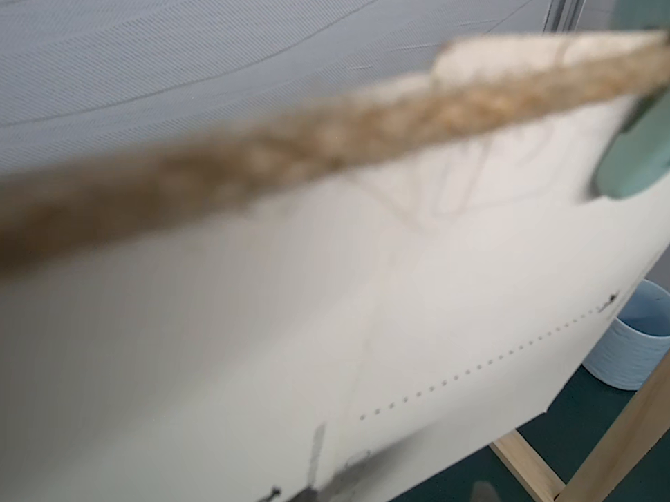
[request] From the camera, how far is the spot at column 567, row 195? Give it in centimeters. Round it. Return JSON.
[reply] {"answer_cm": 7}
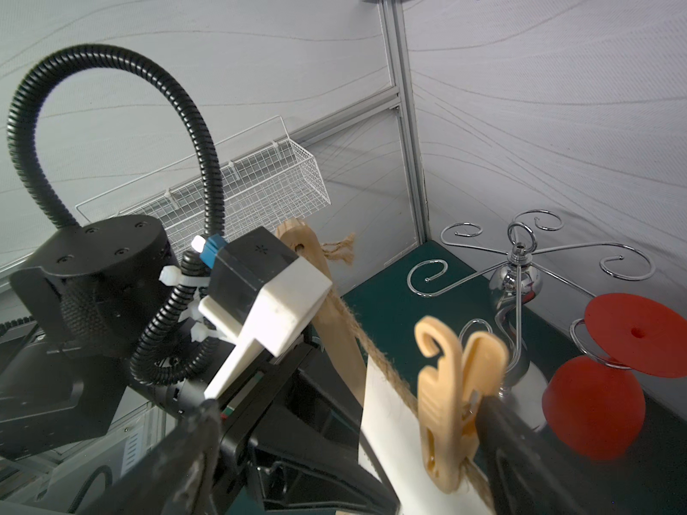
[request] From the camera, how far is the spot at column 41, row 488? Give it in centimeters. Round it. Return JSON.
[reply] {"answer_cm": 62}
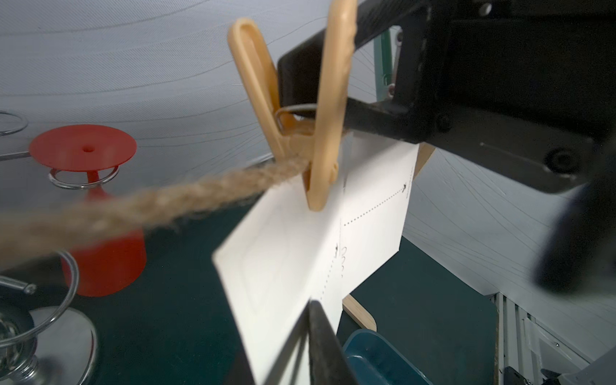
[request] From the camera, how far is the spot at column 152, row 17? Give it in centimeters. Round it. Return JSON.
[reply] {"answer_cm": 31}
